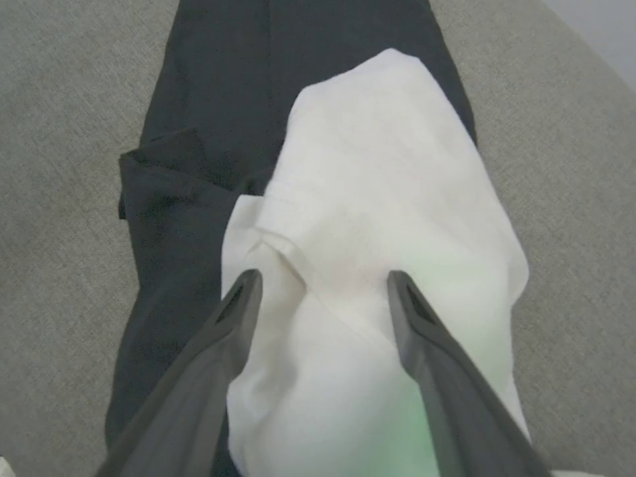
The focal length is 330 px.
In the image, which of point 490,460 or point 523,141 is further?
point 523,141

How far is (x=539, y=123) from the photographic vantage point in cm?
20.6

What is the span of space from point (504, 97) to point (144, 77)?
8.46 inches

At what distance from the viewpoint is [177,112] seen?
0.174m

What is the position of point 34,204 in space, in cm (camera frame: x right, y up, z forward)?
(-13.8, 1.7, 15.8)

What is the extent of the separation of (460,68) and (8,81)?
0.850 ft

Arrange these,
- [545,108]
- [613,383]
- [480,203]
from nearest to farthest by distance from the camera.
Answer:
[480,203], [613,383], [545,108]

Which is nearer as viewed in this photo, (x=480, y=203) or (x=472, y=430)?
(x=472, y=430)

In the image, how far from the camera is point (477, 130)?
0.194 meters

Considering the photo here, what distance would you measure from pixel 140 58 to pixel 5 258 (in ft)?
0.400

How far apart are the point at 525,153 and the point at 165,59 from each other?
21.5 centimetres

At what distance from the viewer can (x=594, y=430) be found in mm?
161

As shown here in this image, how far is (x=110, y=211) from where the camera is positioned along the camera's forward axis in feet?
0.525

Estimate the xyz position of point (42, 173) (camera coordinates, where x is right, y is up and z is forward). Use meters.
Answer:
(-0.136, 0.032, 0.160)

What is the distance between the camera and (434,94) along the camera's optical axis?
0.552ft

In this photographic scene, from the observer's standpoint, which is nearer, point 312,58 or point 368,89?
point 368,89

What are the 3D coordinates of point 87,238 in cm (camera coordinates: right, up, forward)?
(-11.2, 0.0, 15.9)

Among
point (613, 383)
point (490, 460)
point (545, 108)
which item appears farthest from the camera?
point (545, 108)

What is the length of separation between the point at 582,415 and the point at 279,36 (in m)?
0.269

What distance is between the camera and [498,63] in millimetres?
215

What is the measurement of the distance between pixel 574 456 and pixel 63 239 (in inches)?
10.91

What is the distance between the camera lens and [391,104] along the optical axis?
15.4cm

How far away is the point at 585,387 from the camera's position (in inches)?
6.52
